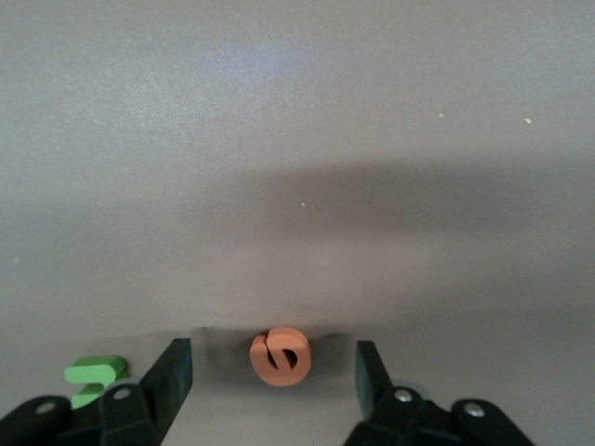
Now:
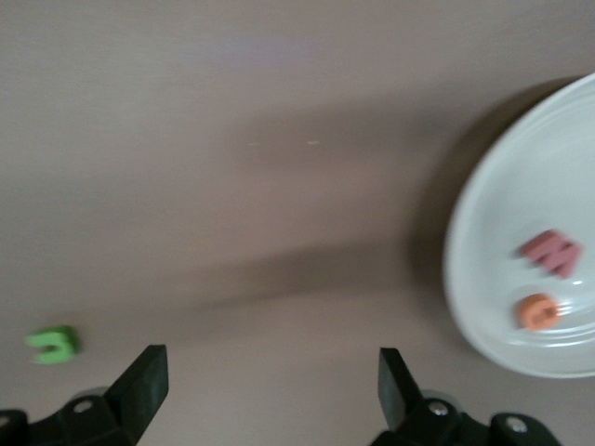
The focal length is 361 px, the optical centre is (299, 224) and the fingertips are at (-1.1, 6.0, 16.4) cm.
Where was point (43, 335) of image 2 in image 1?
[83, 368]
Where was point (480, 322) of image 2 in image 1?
out of view
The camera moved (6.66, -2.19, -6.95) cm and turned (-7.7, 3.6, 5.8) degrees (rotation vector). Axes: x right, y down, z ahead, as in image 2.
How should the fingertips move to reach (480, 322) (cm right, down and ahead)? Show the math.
In image 1: out of view, so can't triangulate
Depth by eye ≈ 23.3 cm
Right of the camera = (x - centre x) · depth / focal length = (480 - 299) · 23.3 / 361 = 11.7 cm
Down from the camera = (y - centre y) · depth / focal length = (322 - 224) · 23.3 / 361 = 6.3 cm
Offset = (right, down, depth) - fingertips = (11.7, 6.3, 23.3) - (-1.1, 6.0, 16.4) = (12.8, 0.3, 6.9) cm
Is that point where the fingertips would close? no
